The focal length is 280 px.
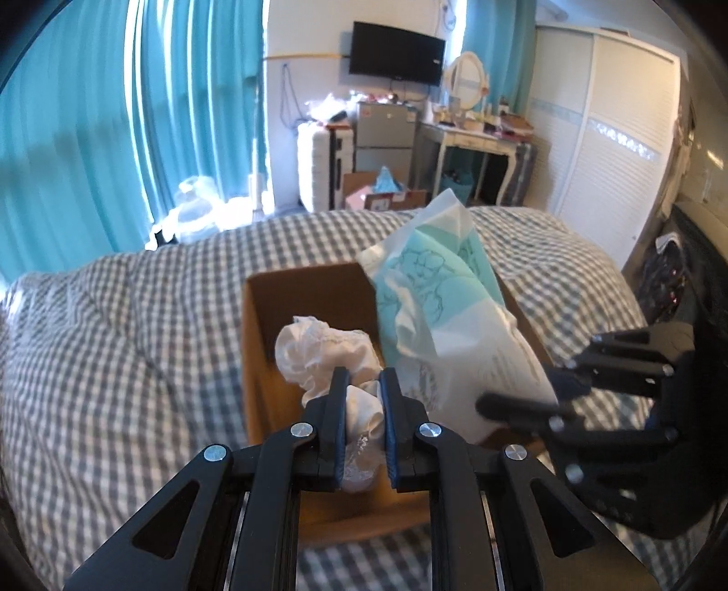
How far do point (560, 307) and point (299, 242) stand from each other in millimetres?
369

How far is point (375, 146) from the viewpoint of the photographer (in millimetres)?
1551

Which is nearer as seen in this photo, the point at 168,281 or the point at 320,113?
the point at 168,281

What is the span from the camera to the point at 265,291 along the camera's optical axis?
0.688 ft

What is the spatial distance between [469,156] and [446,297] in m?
2.400

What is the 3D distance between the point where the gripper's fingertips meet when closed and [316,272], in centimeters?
10.8

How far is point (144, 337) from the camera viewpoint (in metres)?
0.268

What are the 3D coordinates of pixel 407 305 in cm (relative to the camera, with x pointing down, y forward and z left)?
(0.0, 16.0, -2.7)

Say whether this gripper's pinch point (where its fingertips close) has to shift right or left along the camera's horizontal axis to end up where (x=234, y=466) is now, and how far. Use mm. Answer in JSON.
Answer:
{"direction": "left", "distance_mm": 35}

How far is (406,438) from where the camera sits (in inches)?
3.02

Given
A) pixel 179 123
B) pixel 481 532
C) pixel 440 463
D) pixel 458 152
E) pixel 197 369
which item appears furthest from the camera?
pixel 458 152

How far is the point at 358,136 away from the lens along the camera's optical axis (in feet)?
4.816

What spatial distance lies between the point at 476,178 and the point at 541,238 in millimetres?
2128

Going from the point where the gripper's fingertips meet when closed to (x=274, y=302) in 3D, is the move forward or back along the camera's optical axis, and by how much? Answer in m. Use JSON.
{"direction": "forward", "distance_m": 0.090}

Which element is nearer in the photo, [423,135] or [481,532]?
[481,532]

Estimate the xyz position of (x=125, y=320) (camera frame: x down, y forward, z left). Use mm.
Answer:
(19, 278, 314)

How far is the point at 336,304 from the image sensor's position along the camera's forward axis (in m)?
0.245

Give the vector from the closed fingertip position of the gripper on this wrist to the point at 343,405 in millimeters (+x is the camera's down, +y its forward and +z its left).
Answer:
(1, -35, 6)

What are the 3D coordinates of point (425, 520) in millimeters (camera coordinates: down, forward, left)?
(112, 113, -34)

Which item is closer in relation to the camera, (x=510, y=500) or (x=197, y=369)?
(x=510, y=500)

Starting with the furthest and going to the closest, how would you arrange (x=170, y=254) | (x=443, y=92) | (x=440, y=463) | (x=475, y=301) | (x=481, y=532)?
1. (x=443, y=92)
2. (x=170, y=254)
3. (x=475, y=301)
4. (x=440, y=463)
5. (x=481, y=532)

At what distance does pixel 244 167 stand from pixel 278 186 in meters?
0.305

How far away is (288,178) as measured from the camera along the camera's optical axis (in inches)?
73.44

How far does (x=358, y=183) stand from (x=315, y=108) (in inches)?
23.64

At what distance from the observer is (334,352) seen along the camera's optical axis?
0.405ft

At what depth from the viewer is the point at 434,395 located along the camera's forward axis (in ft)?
0.493

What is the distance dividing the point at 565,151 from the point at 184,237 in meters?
2.814
